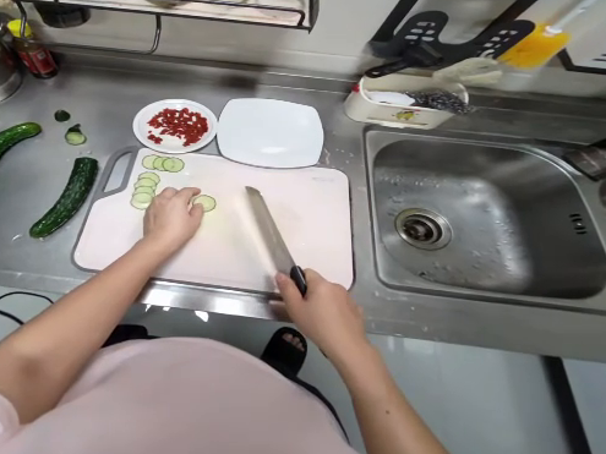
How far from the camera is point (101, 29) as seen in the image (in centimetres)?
52.9

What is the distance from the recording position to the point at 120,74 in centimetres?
66.8

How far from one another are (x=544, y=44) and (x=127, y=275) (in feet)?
2.288

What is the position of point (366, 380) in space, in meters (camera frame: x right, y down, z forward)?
(0.047, 0.176, 0.441)

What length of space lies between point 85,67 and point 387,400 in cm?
79.7

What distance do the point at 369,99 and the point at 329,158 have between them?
0.479ft

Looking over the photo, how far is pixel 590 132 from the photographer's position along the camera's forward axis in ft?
2.772

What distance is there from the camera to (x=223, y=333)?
4.631 ft

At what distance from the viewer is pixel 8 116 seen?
0.624m

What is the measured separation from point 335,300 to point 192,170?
1.027 feet

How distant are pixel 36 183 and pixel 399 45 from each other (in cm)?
62.2

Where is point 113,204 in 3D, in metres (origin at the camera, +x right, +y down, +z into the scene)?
(-0.281, -0.035, 0.548)

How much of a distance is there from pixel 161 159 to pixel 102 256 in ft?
0.714

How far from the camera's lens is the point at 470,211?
0.972m

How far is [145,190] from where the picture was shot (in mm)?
566

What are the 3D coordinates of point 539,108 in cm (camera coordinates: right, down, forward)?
(43.0, -30.1, 82.2)

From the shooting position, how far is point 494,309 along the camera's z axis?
635 mm

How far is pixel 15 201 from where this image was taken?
0.526 meters
